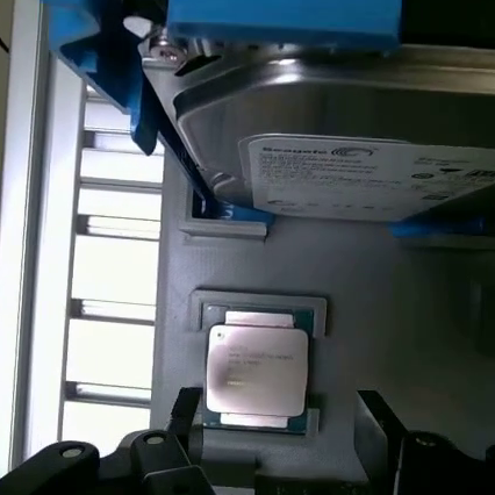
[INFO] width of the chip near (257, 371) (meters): 0.043
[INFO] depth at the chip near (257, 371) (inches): 7.5
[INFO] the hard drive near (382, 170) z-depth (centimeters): 10.3
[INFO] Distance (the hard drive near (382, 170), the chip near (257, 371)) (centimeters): 11.2
